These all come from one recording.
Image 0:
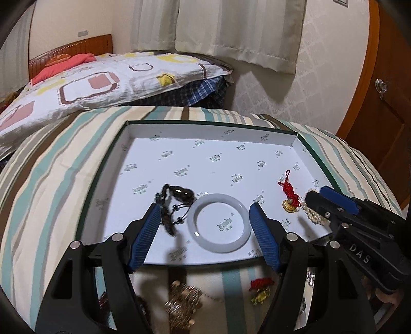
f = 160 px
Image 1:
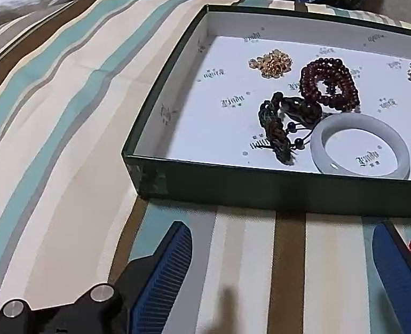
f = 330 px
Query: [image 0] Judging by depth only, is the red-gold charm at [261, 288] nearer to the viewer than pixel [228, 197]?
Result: Yes
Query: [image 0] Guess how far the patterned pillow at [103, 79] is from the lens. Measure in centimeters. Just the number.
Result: 47.7
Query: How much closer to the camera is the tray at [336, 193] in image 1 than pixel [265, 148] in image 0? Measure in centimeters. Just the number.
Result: 12.3
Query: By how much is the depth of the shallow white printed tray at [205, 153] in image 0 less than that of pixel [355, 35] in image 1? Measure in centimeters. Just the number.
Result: 4.1
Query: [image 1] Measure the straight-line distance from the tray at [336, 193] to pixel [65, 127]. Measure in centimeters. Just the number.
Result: 19.8
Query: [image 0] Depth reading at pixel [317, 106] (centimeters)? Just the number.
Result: 63.9
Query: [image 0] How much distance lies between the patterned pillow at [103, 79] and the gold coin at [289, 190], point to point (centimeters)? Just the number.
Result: 71.9
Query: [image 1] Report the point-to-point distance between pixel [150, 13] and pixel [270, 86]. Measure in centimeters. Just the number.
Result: 21.3
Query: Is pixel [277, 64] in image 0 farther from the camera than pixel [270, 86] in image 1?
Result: Yes
